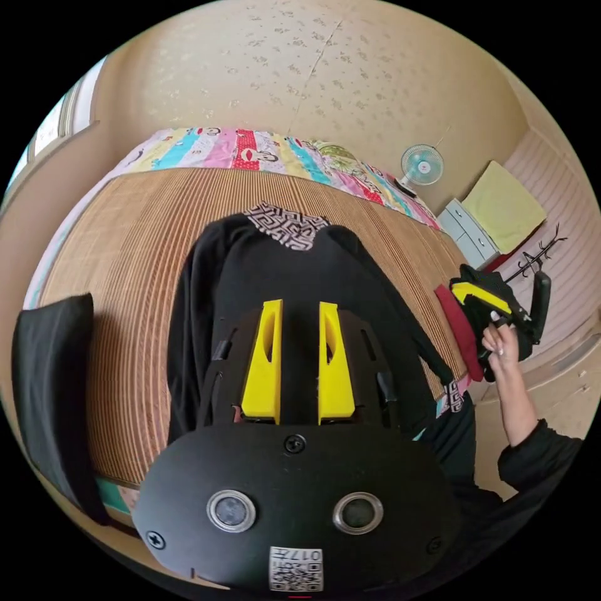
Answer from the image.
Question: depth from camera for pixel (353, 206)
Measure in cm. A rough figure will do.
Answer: about 65 cm

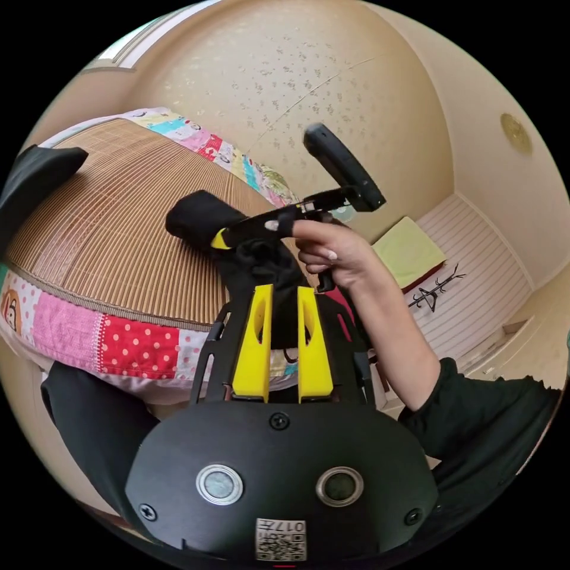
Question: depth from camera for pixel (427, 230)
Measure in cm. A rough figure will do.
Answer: about 211 cm

